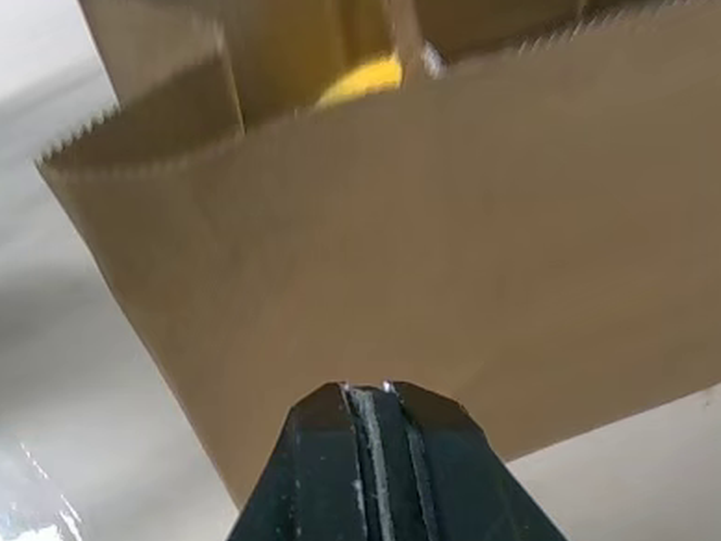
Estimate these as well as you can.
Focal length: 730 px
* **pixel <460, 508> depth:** 6.5 centimetres
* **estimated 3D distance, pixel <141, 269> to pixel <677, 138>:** 10.6 centimetres
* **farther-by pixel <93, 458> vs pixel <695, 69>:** 10.3 centimetres
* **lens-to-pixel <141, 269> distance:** 12.7 centimetres
